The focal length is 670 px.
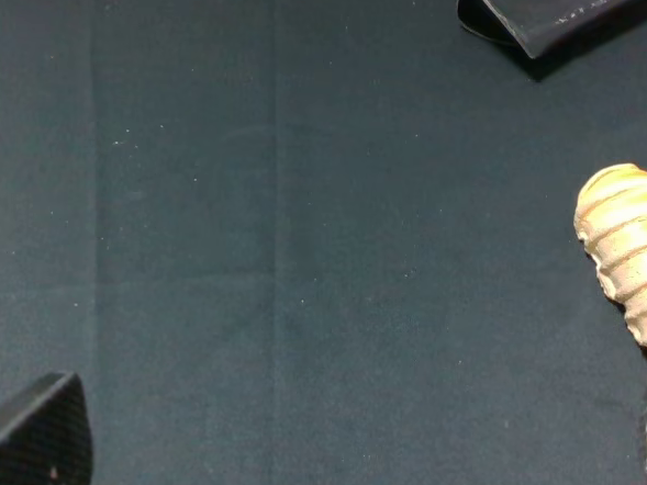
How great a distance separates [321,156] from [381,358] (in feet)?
0.48

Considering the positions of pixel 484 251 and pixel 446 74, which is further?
pixel 446 74

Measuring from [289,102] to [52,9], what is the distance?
0.21 m

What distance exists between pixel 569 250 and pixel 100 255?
286 mm

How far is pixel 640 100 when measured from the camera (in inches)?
18.59

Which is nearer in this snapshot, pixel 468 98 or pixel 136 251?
pixel 136 251

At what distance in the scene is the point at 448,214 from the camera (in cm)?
42.4

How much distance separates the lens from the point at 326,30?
51.0 centimetres

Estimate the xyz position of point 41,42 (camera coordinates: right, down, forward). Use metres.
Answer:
(-0.209, -0.148, 0.501)

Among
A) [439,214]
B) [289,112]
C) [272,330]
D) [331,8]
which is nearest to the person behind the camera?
[272,330]

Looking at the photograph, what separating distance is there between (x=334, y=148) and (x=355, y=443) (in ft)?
0.65

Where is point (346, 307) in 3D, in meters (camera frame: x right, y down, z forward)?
(0.014, 0.038, 0.392)

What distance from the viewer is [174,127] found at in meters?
0.46

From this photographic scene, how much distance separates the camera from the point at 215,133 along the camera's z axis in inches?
18.03

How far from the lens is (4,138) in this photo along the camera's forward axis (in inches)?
17.91

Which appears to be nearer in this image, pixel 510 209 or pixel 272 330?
pixel 272 330

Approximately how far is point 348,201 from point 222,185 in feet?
0.27

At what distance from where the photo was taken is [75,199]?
43.0 centimetres

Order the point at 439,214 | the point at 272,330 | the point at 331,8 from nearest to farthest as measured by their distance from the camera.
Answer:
1. the point at 272,330
2. the point at 439,214
3. the point at 331,8

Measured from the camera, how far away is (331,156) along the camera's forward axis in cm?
44.8

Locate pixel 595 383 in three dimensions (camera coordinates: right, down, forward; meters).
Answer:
(0.149, 0.077, 0.368)

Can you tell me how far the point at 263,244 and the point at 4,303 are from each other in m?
0.15

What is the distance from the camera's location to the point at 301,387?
1.206 ft
